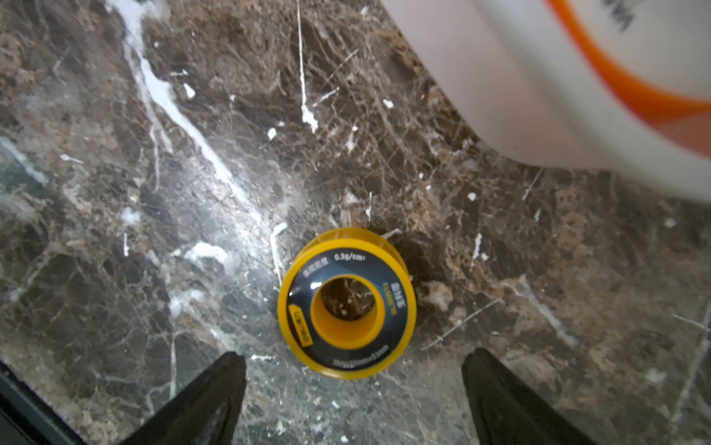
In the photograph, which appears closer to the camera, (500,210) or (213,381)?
(213,381)

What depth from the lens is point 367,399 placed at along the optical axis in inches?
4.82

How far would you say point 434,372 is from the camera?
4.70 inches

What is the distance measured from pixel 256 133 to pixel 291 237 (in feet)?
0.148

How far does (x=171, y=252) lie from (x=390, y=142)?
111 millimetres

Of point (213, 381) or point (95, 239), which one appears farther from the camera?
point (95, 239)

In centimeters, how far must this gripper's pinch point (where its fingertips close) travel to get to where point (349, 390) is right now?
3.8

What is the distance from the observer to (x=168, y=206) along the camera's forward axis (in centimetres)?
11.3

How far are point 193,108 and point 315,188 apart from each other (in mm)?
61

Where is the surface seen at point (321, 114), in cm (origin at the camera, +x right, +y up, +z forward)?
(-1.4, 4.2, 10.6)

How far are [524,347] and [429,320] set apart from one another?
0.151ft

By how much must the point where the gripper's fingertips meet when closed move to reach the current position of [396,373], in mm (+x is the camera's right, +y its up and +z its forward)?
(19, -18, 25)

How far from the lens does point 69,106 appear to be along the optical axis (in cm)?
10.9

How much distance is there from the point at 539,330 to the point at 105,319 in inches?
8.19

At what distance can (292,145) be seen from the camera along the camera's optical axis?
0.354 feet

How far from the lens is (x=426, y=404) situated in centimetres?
12.2

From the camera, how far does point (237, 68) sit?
10.4cm

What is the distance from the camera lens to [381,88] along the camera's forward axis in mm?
104

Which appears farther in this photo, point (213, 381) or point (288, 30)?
point (288, 30)

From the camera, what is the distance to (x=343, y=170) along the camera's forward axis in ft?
0.356

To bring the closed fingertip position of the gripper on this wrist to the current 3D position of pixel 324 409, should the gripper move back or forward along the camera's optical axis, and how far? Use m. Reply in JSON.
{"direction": "forward", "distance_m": 0.029}

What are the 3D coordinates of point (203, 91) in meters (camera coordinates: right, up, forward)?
(-0.064, 0.051, 0.106)

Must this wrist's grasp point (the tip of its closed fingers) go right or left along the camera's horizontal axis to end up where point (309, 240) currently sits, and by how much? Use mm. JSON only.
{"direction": "left", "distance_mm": 21}

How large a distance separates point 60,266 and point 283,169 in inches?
4.64

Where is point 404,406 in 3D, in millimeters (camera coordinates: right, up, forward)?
(25, -85, 122)
